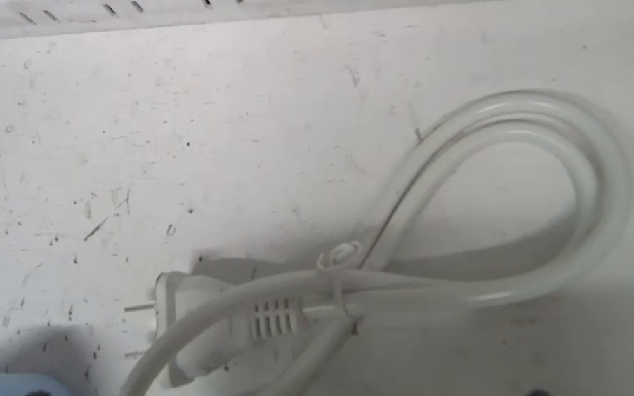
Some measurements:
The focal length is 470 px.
distance camera to the surface at <396, 202> ... 15.1 centimeters
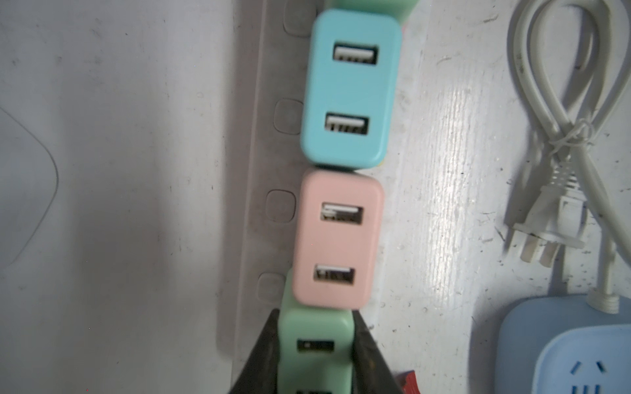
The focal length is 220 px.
distance camera to the surface at <535, 189> ... 13.9 centimeters
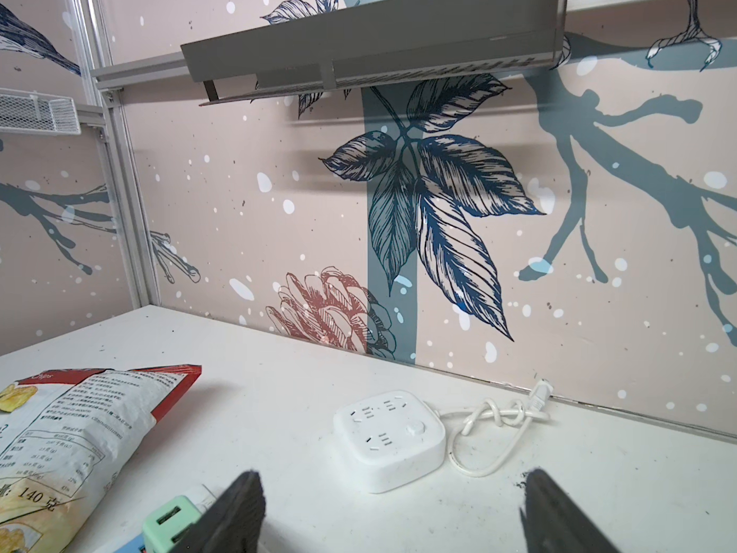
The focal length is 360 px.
distance camera to the surface at <154, 477> ... 34.7 centimeters
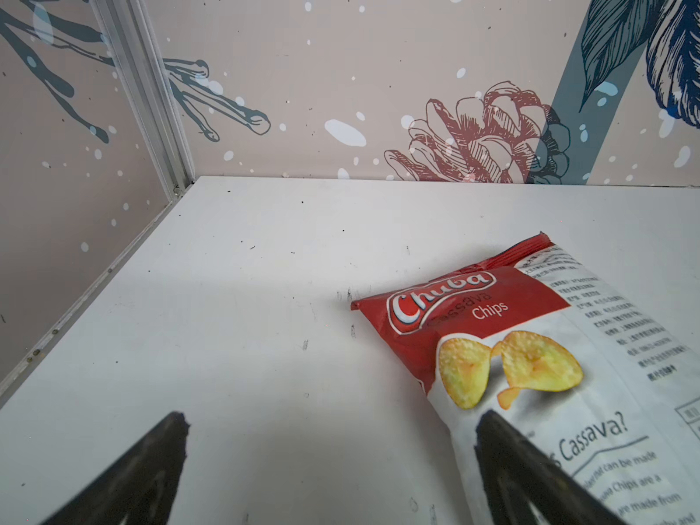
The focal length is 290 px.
distance camera to the surface at <633, 247> ... 33.4 centimeters
